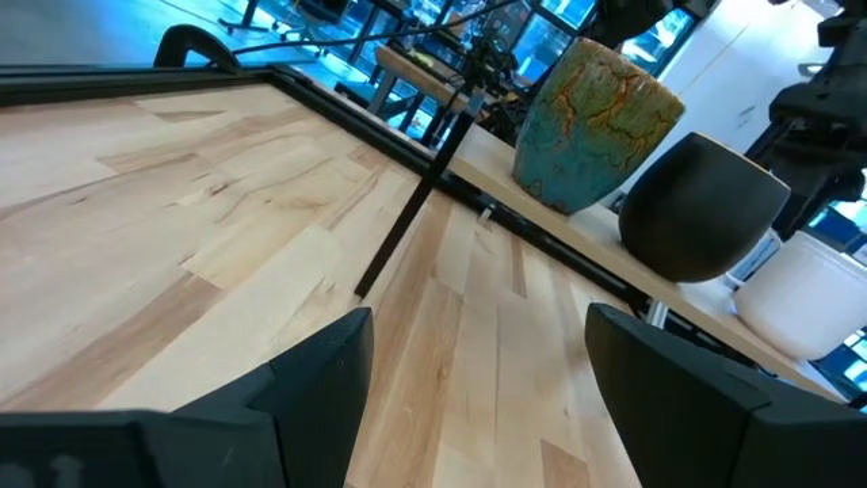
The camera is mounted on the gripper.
I'm aiming for the plain white cylinder: left or right from here?
right
how far till the fingertips are even with the plain white cylinder
(in centimeters)
23.3
